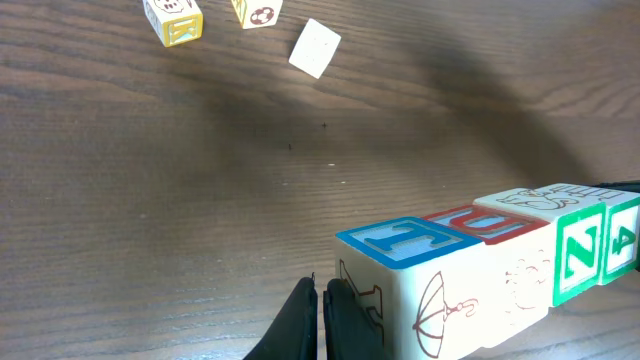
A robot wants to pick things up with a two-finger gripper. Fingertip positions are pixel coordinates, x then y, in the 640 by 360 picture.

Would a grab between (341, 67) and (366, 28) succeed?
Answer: No

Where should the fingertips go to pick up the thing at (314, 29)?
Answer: [[284, 39], [336, 69]]

